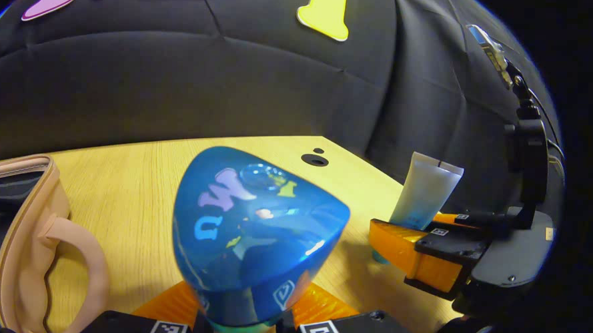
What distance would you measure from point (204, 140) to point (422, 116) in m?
0.67

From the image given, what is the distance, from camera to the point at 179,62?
0.27 metres

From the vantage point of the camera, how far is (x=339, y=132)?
592mm

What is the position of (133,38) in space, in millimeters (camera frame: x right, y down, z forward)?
(-221, -228, 193)

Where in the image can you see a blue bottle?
(254, 236)

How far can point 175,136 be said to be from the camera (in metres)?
0.35

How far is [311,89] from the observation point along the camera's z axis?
17.71 inches

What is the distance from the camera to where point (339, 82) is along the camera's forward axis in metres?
0.48

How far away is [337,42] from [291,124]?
252 mm

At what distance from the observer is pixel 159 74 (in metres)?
0.26

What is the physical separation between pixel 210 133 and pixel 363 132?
1.535 feet

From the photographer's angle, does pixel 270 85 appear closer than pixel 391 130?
Yes

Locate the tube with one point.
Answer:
(423,190)

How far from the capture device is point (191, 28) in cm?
23.9

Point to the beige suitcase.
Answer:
[27, 246]

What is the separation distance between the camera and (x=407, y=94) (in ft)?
2.00

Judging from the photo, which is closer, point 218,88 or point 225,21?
point 225,21

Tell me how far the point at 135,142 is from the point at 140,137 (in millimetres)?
16

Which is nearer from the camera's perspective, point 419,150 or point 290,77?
point 290,77

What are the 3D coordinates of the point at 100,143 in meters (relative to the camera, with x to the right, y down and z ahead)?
(-0.345, -0.055, 0.261)
